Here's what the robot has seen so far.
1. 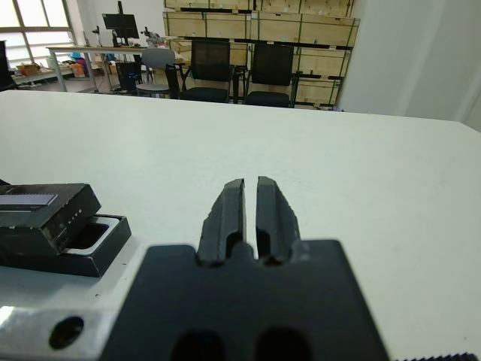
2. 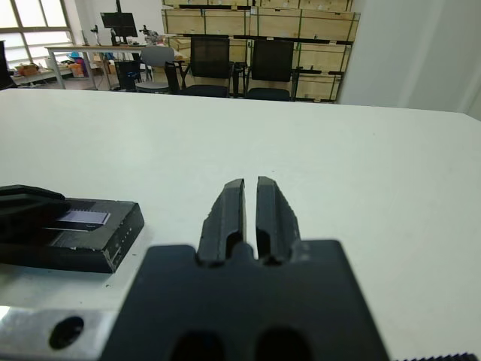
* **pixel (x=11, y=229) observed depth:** 0.149 m
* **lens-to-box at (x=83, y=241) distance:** 0.154 m
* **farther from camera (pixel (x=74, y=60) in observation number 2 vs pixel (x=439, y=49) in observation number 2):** pixel (x=74, y=60) in observation number 2
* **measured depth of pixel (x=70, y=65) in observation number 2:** 3.061 m
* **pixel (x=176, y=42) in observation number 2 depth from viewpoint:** 2.402 m
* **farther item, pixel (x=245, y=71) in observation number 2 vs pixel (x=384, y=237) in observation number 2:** pixel (x=245, y=71) in observation number 2
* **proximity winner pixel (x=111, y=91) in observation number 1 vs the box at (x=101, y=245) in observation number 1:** the box at (x=101, y=245) in observation number 1
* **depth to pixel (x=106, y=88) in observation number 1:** 3.083 m
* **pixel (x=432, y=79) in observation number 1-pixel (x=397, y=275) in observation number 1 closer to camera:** pixel (x=397, y=275) in observation number 1
